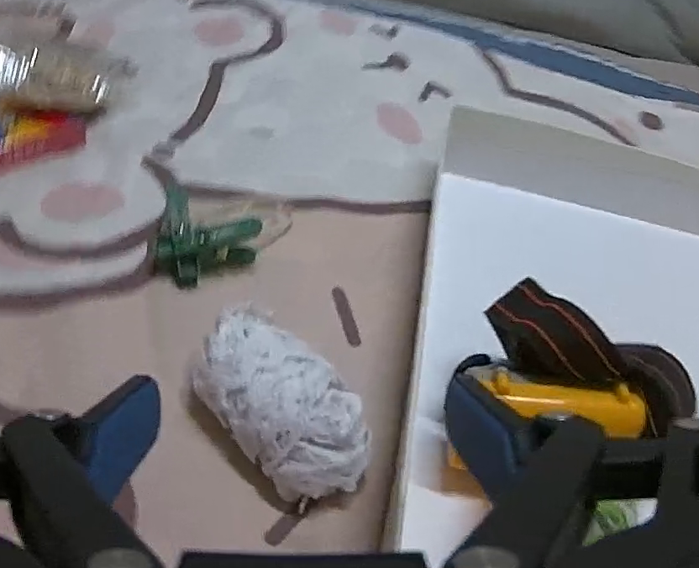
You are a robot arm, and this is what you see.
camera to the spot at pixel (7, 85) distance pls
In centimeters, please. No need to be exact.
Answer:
The depth is 34 cm.
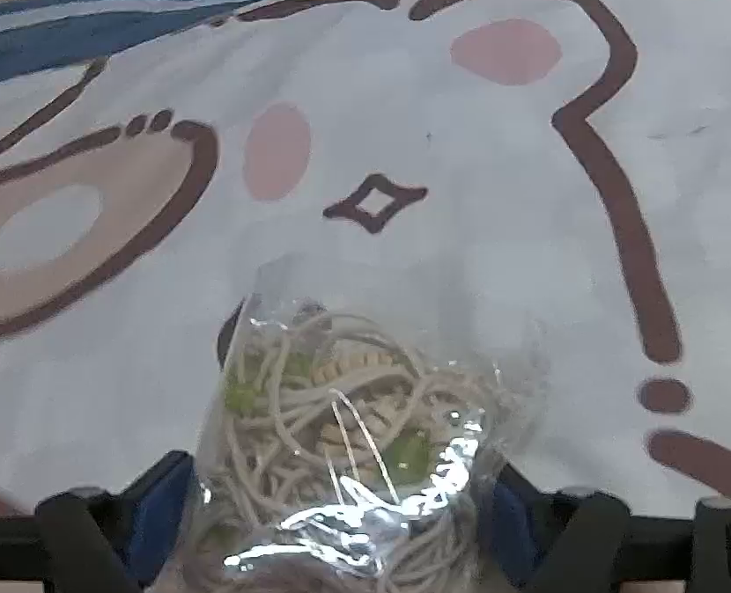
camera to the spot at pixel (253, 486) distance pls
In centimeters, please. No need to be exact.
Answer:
The depth is 13 cm.
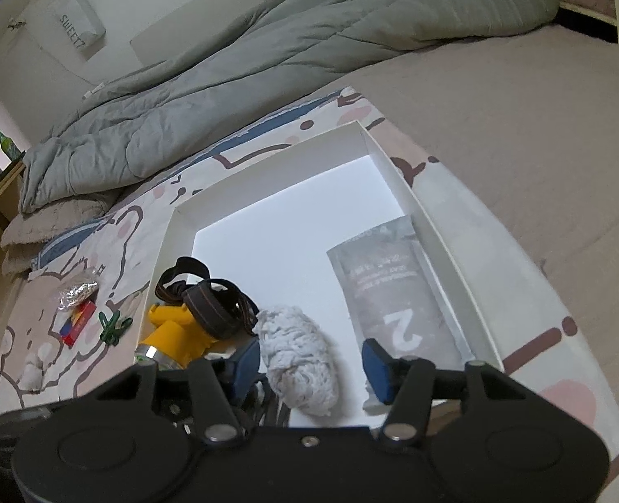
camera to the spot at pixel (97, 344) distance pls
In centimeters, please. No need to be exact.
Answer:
The depth is 34 cm.
